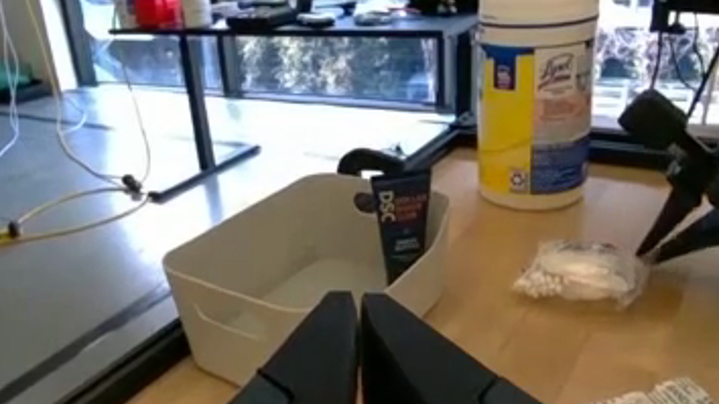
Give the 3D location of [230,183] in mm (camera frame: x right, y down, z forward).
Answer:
(-611, -85, 3046)

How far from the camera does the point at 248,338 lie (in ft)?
1.32

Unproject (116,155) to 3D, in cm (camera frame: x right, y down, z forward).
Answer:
(-134.2, -25.7, 351.1)

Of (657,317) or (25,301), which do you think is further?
(25,301)

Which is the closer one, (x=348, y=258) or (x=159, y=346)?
(x=159, y=346)

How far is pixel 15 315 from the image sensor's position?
2.09 meters

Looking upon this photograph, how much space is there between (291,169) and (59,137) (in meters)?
1.72

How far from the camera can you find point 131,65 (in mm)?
4498

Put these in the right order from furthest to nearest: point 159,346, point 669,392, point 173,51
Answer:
point 173,51
point 159,346
point 669,392

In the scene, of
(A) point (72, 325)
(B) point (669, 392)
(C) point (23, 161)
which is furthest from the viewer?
(C) point (23, 161)

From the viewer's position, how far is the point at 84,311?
82.28 inches

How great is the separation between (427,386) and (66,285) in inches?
96.53

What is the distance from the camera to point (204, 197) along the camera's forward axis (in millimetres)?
2914

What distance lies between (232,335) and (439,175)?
0.41 meters

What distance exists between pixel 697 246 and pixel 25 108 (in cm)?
496.1

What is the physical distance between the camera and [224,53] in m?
4.12

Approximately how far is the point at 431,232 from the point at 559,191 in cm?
20.1

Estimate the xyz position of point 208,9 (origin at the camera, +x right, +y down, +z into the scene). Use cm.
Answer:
(-58.5, -74.1, 248.3)

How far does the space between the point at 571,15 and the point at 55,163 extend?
339.2 cm

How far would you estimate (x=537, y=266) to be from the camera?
52.8 cm

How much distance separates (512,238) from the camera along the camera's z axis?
61.5cm

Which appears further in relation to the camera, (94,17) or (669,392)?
(94,17)

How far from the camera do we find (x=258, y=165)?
3217 mm
